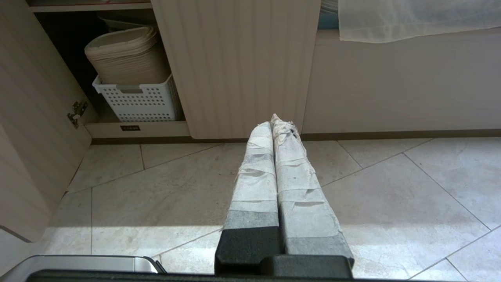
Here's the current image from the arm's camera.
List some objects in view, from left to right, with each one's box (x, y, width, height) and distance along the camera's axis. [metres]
- beige wooden cabinet: [0, 0, 320, 241]; 0.717 m
- beige plastic container: [85, 27, 86, 57]; 0.760 m
- white plastic basket: [92, 74, 90, 48]; 0.867 m
- white sheer curtain: [338, 0, 163, 43]; 0.660 m

